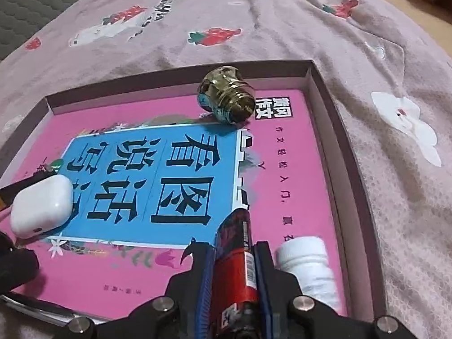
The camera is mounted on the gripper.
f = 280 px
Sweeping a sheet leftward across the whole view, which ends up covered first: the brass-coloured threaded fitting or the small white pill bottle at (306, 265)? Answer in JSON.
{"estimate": "the small white pill bottle"}
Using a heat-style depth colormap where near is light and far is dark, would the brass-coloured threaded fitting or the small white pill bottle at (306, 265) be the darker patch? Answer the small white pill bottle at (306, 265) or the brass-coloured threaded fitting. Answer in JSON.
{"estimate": "the brass-coloured threaded fitting"}
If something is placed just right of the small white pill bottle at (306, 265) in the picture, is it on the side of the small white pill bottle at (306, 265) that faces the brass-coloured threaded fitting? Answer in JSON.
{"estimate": "no"}
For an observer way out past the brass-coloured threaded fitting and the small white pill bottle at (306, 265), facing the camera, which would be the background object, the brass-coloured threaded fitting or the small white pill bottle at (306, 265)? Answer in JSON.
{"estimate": "the small white pill bottle"}
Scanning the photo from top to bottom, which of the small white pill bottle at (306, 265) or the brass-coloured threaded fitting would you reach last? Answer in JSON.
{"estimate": "the small white pill bottle"}
